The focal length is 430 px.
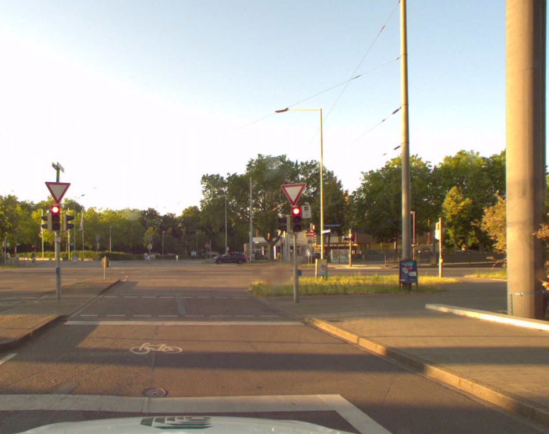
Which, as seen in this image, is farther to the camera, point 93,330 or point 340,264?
point 340,264

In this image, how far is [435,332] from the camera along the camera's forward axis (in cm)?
855

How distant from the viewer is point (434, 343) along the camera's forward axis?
7.55 metres

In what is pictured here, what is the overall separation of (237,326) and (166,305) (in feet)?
14.0

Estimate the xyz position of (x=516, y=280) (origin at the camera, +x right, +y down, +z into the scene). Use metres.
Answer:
(5.04, 1.43, 10.85)

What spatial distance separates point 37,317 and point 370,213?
70119mm

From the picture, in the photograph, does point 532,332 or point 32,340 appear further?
point 532,332

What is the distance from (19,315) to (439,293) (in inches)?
571

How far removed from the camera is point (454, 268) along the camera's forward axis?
37.2 m

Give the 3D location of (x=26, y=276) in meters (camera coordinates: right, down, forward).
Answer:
(-15.80, 3.66, 24.41)

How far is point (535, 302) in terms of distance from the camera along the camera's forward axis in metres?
10.7

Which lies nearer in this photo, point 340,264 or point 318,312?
point 318,312

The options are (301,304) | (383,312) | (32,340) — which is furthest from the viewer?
(301,304)

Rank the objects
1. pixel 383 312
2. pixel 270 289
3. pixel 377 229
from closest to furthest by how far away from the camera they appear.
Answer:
pixel 383 312, pixel 270 289, pixel 377 229

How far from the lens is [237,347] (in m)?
7.22

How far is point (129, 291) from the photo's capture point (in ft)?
54.9

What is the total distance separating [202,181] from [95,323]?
2440 inches

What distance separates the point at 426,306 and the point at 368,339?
5.63 metres

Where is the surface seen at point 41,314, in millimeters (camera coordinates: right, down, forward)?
(-5623, 2298, 9277)

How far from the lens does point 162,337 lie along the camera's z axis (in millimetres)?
7833

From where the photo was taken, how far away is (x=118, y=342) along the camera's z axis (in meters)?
7.16

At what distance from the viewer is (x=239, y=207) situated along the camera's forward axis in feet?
210

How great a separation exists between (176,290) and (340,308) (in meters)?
7.80
